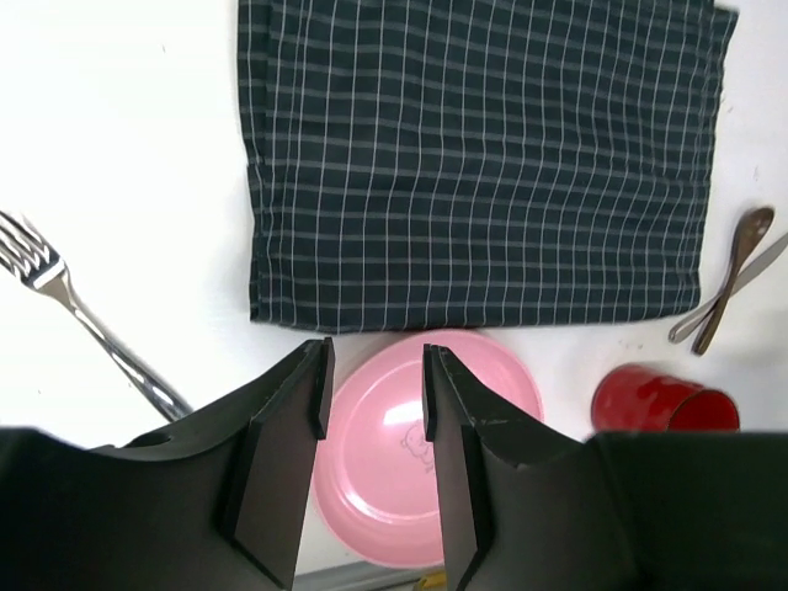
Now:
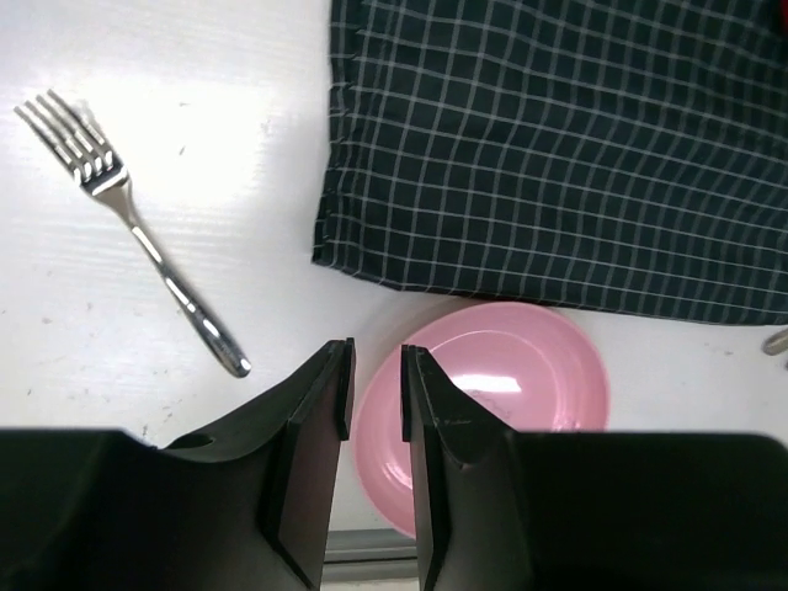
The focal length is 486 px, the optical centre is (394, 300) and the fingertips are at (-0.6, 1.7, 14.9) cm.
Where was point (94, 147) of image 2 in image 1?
[31, 245]
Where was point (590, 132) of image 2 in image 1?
[484, 173]
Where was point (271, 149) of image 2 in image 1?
[199, 225]
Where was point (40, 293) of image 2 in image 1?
out of view
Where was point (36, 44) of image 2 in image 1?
out of view
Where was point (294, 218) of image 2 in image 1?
[229, 284]
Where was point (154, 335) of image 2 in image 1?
[106, 410]
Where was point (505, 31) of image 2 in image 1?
[396, 97]
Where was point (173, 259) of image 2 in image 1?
[116, 336]
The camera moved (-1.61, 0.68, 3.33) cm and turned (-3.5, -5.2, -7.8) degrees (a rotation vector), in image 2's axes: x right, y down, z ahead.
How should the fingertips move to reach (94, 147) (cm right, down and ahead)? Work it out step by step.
In image 1: (31, 245)
Lens distortion: small
With the camera's turn undone = (31, 245) rotated by (3.5, 5.2, 7.8) degrees = (104, 175)
Parallax in y = 175 - 147 = 28 px
Pixels from centre = 175 - 300 = -125 px
Depth = (focal length * move down - pixels from centre * move ahead) / parallax = (486 * 0.68 - (-125) * 3.33) / 28 = (330.48 - (-416.25)) / 28 = 746.73 / 28 = 26.7 cm
Right of the camera ~ -16.8 cm
Down from the camera ~ -8.5 cm
Offset = (right, down, depth) - fingertips = (-16.8, -8.5, 26.7) - (-0.6, 1.7, 14.9) = (-16.2, -10.2, 11.8) cm
Is that point where the fingertips would close? no
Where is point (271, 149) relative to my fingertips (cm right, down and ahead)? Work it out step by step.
In image 1: (199, 225)
Lens distortion: small
With the camera's turn undone = (199, 225) rotated by (3.5, 5.2, 7.8) degrees = (260, 175)
Parallax in y = 175 - 149 = 26 px
Pixels from centre = 175 - 300 = -125 px
Depth = (focal length * move down - pixels from centre * move ahead) / parallax = (486 * 0.68 - (-125) * 3.33) / 26 = (330.48 - (-416.25)) / 26 = 746.73 / 26 = 28.7 cm
Right of the camera = (x - centre x) * depth / focal length = (271 - 394) * 28.7 / 486 = -7.3 cm
Down from the camera = (y - centre y) * depth / focal length = (149 - 300) * 28.7 / 486 = -8.9 cm
Offset = (right, down, depth) - fingertips = (-7.3, -8.9, 28.7) - (-0.6, 1.7, 14.9) = (-6.7, -10.6, 13.8) cm
Is that point where the fingertips would close? no
